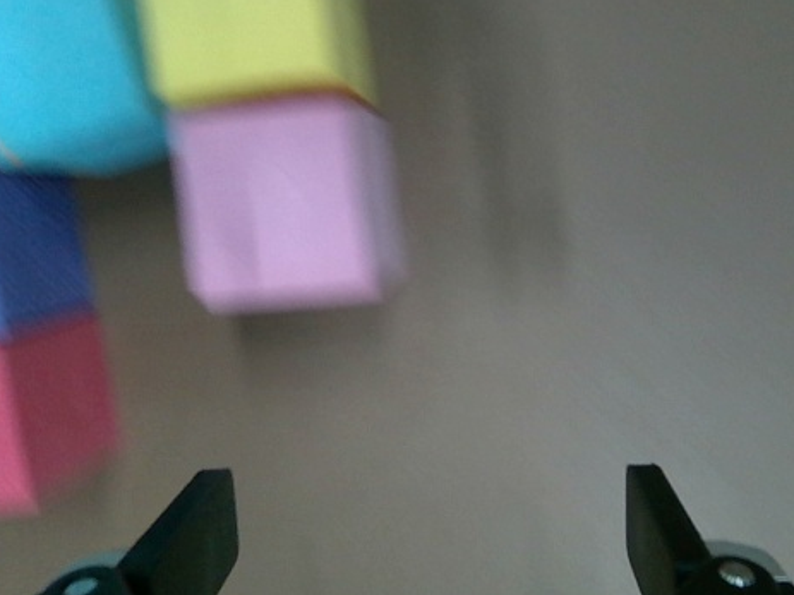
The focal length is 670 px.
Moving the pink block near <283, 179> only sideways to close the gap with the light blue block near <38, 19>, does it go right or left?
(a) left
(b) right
(a) left
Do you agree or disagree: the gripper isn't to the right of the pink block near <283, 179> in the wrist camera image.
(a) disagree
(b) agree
(a) disagree
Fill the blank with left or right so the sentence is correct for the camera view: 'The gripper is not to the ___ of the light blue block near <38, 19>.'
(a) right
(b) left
(b) left
